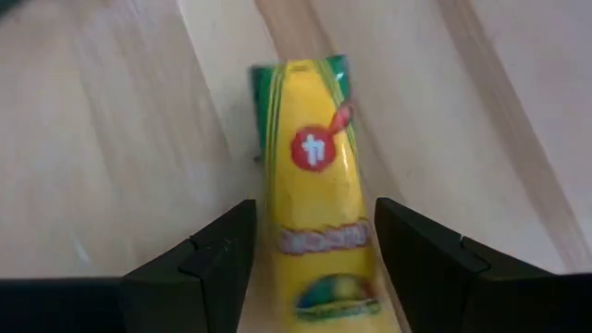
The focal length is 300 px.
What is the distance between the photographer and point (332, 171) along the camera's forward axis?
9.2cm

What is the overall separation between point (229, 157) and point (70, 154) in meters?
0.057

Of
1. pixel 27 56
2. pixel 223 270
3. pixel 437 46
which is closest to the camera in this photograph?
pixel 223 270

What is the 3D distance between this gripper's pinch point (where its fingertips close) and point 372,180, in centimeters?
2.8

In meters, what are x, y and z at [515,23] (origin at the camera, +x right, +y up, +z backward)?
(0.109, 0.070, -0.147)

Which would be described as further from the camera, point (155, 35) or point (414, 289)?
point (155, 35)

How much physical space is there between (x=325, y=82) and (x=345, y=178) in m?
0.031

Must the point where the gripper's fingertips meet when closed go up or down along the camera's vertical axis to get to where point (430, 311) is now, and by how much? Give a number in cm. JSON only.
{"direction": "down", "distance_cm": 1.8}

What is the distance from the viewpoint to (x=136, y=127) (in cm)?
11.3

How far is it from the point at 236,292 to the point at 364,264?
40mm

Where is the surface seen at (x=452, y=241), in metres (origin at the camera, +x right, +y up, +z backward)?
(0.039, -0.019, -0.073)

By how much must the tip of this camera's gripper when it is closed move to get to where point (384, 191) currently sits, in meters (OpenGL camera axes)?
(0.026, 0.008, -0.014)

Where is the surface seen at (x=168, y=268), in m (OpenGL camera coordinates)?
(-0.025, -0.021, -0.060)

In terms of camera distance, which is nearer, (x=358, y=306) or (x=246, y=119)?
(x=358, y=306)

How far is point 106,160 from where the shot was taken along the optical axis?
11.0 cm

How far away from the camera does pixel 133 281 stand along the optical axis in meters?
0.036

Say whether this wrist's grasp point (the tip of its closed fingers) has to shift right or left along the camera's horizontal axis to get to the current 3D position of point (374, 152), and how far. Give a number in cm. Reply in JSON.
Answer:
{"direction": "right", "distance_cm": 2.3}

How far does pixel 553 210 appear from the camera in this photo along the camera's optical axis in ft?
0.436

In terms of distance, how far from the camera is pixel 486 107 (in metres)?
0.136

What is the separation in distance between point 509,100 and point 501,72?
0.014m

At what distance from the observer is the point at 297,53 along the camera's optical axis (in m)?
0.128

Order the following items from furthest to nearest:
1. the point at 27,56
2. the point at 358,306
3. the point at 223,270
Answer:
the point at 27,56 > the point at 358,306 > the point at 223,270

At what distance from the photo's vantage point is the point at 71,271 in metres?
0.102

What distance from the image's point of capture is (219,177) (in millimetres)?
115

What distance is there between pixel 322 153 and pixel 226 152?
0.042m

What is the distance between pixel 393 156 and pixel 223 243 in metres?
0.083
